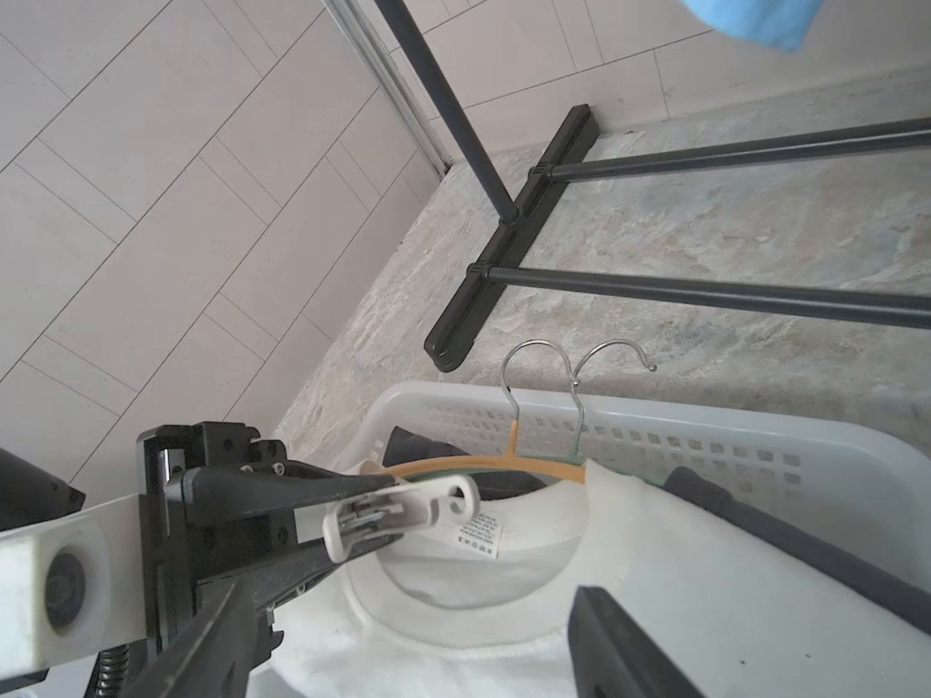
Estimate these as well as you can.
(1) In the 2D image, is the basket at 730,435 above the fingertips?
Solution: yes
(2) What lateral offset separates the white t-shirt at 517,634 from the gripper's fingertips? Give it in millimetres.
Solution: 53 right
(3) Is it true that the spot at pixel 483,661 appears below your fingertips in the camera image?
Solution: yes
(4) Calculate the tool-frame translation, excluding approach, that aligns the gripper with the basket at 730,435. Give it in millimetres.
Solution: 165 right / 57 down
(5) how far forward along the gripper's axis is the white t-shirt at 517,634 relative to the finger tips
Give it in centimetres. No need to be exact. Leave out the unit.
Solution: 8
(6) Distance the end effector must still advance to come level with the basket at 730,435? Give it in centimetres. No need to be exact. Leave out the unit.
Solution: 13
